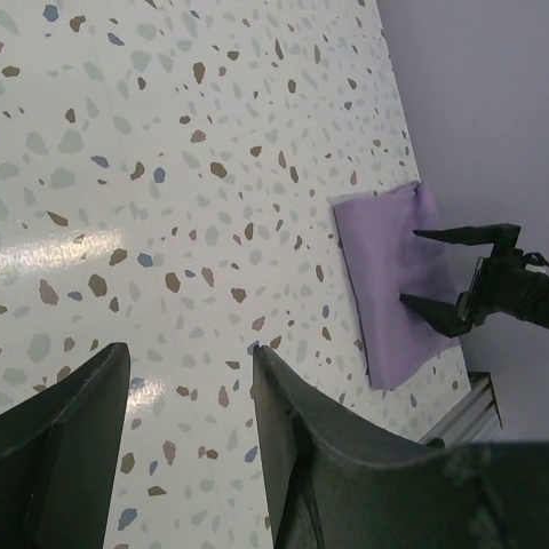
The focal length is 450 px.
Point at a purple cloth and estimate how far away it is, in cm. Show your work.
Location: (391, 262)
Endpoints: (383, 195), (419, 366)
Apparent span = √((419 - 383)² + (366 - 195)²) = 175 px
Physical span ≈ 24.1 cm
Depth = focal length × physical span / apparent span = 450 × 24.1 / 175 = 62.0 cm
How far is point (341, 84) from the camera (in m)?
0.60
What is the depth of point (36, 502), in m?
0.07
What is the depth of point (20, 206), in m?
0.33
